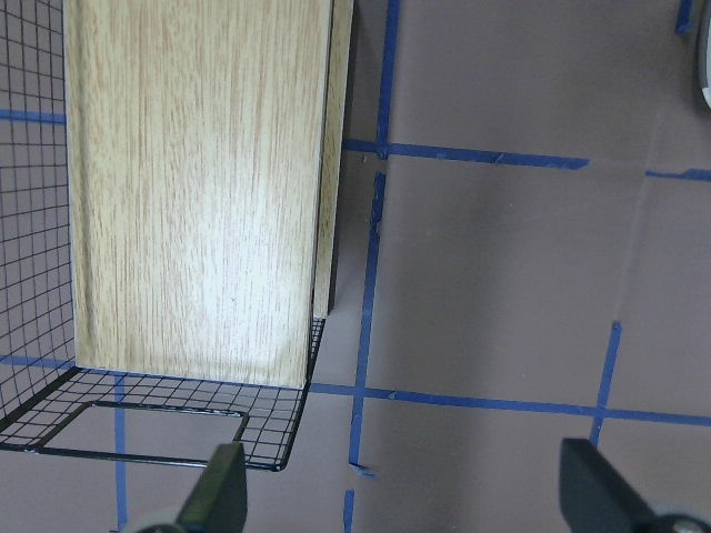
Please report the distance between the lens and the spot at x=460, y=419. 20.3 inches
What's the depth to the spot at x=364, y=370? 20.0 inches
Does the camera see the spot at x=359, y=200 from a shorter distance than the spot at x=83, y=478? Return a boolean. true
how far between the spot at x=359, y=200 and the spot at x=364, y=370 6.6 inches
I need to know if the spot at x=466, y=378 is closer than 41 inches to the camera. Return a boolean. true
